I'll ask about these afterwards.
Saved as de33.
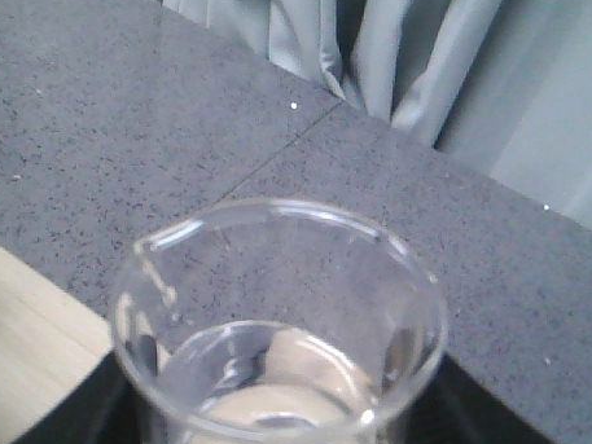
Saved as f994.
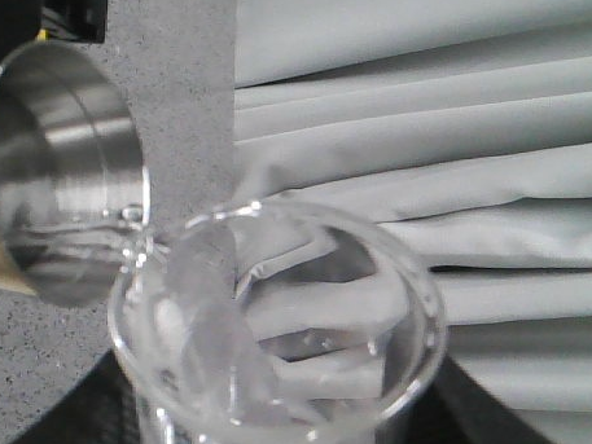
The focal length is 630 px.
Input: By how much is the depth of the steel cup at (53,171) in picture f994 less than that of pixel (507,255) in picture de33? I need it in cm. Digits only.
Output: 31.8
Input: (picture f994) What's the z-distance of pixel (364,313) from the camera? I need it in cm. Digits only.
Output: 12.0
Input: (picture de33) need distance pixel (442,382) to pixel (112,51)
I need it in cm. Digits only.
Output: 46.9
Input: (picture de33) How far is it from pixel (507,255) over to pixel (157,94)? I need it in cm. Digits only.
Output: 27.6
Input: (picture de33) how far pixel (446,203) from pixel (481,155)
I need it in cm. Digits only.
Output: 9.3
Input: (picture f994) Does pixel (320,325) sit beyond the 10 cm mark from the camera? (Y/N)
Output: Y
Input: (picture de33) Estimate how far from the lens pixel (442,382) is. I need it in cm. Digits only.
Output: 9.4
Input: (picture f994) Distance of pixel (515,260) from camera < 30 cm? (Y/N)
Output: N
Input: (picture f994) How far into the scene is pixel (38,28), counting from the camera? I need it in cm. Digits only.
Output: 14.7
